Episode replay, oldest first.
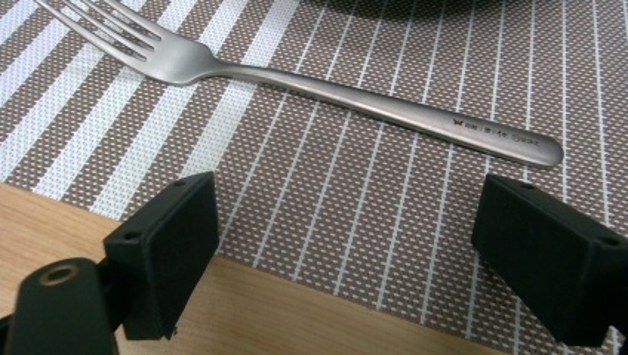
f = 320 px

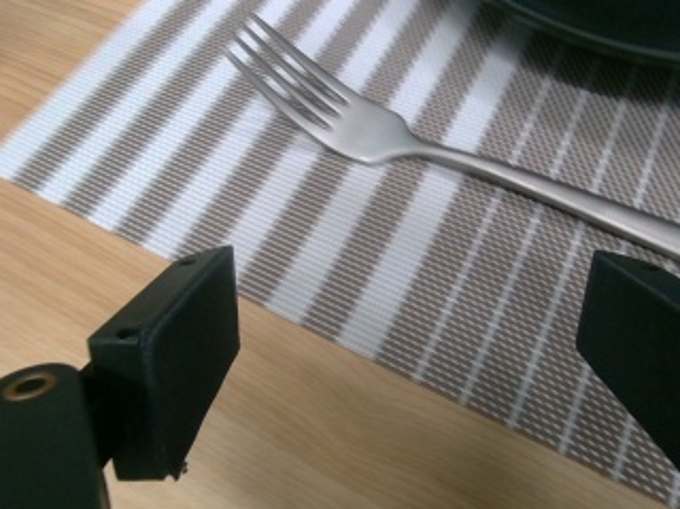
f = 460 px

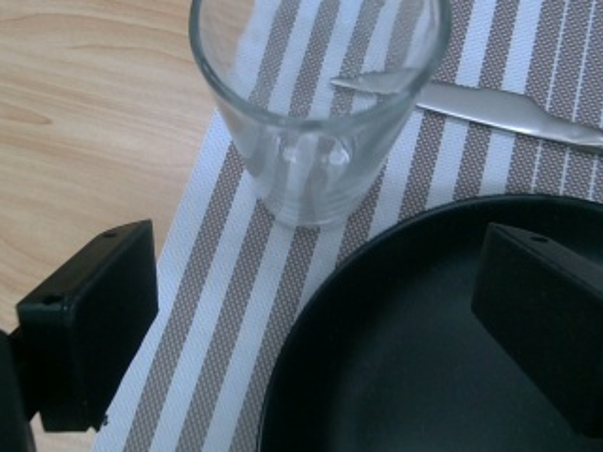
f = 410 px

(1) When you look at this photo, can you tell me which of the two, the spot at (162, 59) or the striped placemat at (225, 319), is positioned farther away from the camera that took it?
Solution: spot at (162, 59)
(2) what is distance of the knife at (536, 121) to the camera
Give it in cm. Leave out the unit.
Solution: 20.7
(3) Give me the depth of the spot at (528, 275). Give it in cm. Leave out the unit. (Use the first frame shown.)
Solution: 7.0
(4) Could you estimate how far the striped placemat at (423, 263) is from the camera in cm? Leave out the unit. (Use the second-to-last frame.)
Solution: 13.2
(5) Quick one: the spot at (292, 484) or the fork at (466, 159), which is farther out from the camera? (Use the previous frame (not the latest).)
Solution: fork at (466, 159)
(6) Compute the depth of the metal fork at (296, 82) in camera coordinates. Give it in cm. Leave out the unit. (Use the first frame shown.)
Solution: 12.1
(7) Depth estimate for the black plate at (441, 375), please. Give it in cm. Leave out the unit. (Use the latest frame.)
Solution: 17.9
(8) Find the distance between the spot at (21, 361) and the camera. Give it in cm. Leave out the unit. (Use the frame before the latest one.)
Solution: 13.3
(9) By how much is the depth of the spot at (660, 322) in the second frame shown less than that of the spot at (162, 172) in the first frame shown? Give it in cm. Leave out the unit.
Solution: 3.9
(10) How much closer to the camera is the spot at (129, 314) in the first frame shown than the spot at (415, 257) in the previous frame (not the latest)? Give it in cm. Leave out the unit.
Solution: 7.2
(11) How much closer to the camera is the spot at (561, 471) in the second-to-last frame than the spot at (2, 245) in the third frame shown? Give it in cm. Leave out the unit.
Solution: 9.5
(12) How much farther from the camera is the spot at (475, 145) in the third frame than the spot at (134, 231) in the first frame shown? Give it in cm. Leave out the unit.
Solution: 14.7
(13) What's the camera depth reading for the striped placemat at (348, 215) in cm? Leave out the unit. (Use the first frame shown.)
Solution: 10.4
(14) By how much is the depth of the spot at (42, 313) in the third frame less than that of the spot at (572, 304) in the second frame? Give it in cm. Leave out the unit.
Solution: 6.3
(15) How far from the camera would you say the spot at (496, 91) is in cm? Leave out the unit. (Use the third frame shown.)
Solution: 21.2
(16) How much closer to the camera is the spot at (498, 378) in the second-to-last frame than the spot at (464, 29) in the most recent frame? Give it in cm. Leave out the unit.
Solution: 10.7
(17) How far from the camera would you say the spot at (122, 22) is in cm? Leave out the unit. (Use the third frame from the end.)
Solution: 13.7
